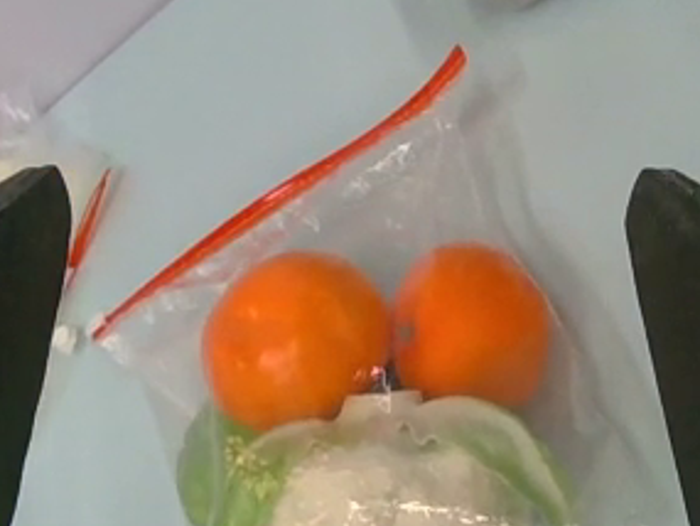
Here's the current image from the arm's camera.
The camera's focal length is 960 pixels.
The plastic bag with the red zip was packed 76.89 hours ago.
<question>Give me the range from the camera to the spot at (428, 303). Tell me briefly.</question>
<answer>Maybe 0.385 meters.</answer>
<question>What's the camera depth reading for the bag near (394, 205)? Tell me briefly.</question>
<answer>It's roughly 0.549 meters from the lens.</answer>
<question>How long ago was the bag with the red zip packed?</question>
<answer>76.89 hours ago</answer>
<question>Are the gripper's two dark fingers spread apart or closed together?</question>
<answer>Spread apart</answer>
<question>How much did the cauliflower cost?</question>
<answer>Can't tell from the photo</answer>
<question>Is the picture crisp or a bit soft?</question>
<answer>A bit soft and grainy</answer>
